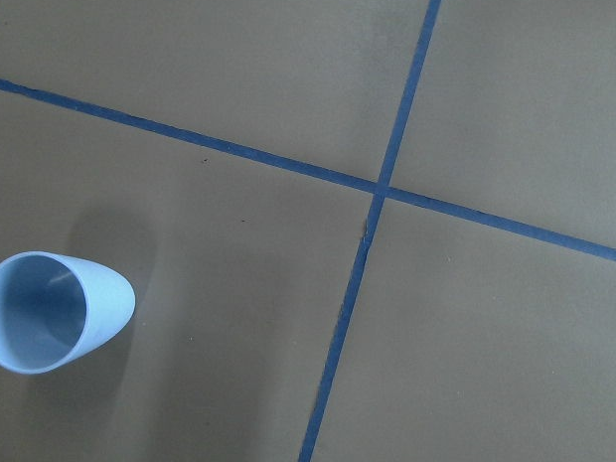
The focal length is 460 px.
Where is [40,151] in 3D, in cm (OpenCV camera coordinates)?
(-24.2, -7.2, 41.5)

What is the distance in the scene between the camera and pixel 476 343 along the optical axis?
39.0 cm

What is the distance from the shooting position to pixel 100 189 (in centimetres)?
41.0

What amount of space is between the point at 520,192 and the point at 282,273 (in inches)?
8.60

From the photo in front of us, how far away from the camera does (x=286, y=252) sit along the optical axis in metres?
0.401

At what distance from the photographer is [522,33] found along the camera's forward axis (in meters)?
0.412

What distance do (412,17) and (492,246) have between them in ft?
0.716

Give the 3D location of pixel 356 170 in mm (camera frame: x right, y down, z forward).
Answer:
(43, -54, 406)

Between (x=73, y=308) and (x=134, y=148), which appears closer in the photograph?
(x=73, y=308)

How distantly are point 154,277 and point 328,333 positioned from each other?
0.159m

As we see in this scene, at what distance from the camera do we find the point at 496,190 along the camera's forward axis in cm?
40.1

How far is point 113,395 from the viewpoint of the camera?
0.394m

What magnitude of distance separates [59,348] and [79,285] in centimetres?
5.4

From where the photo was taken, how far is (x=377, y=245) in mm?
399

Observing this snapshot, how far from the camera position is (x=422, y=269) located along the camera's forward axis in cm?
39.7

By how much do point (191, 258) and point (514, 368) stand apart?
29.1cm

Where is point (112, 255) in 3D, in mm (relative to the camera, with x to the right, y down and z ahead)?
(-172, 22, 405)

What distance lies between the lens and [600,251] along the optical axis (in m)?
0.394

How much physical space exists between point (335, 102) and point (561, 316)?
0.269 meters

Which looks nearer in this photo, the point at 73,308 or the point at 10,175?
the point at 73,308

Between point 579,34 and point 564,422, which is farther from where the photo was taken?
point 579,34
